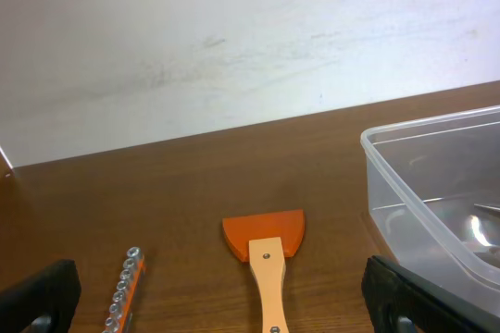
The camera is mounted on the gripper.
Which is the closer one to the gripper tips, the orange-bladed scraper seen at <264, 236> or the container seen at <443, 158>?
A: the orange-bladed scraper
B: the container
Answer: A
